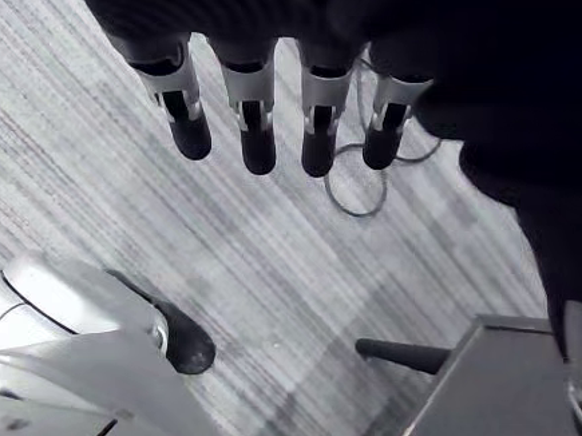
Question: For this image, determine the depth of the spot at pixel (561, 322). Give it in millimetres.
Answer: 59

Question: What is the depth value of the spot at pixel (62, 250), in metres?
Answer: 0.567

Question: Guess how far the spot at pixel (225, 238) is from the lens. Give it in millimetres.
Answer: 613

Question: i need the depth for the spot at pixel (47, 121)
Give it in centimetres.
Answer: 57.2

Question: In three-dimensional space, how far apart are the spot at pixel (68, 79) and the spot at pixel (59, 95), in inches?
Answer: 1.0

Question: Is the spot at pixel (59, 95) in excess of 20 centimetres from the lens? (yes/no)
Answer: yes

